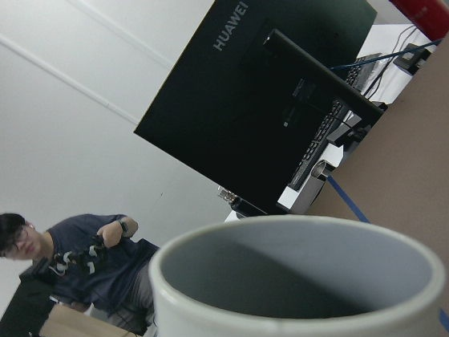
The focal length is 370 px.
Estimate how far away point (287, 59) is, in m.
0.68
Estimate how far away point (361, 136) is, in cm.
79.4
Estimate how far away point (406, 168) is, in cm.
53.3
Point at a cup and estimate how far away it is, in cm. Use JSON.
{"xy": [281, 300], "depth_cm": 14.9}
